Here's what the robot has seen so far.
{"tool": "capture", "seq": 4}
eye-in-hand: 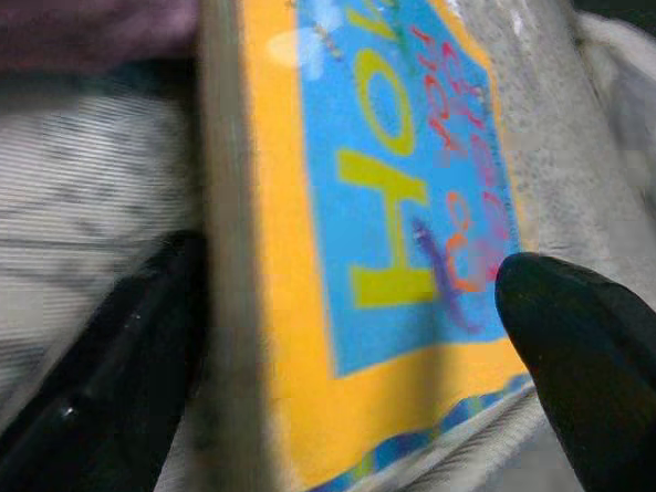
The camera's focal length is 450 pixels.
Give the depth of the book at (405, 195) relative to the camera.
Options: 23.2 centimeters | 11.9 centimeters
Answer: 11.9 centimeters
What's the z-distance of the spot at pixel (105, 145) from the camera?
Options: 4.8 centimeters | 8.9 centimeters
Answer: 8.9 centimeters
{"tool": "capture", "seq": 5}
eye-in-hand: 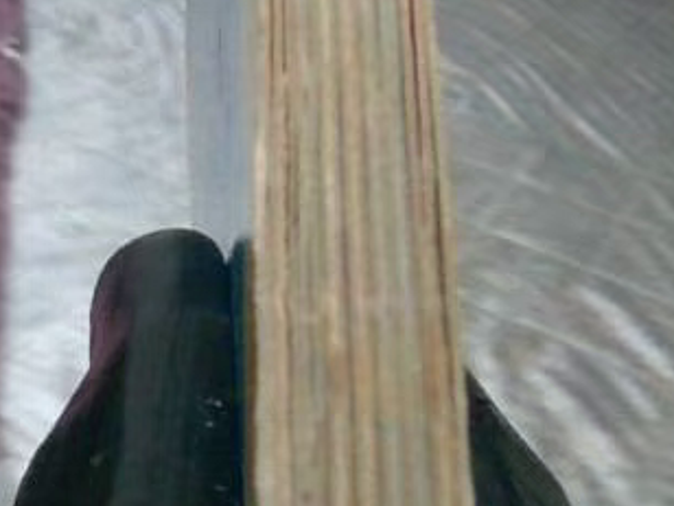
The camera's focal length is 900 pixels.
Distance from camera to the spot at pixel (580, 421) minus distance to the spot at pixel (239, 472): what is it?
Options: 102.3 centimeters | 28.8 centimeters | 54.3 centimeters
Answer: 54.3 centimeters
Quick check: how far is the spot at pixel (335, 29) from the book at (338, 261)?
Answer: 1.8 centimeters.
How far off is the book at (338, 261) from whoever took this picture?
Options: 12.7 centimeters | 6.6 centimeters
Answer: 6.6 centimeters
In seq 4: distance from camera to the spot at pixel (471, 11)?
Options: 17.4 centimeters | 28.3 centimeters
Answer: 28.3 centimeters
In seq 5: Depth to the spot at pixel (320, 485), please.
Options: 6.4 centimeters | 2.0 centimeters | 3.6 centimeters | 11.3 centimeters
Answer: 6.4 centimeters
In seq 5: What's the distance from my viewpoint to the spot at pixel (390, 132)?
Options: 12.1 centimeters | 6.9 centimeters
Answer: 6.9 centimeters
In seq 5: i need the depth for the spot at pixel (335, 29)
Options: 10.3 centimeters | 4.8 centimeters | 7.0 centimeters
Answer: 7.0 centimeters
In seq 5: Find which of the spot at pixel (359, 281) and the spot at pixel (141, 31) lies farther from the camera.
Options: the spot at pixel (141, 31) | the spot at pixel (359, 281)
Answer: the spot at pixel (141, 31)
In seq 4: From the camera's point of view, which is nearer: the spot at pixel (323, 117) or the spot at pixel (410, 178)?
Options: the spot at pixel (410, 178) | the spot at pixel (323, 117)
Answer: the spot at pixel (323, 117)
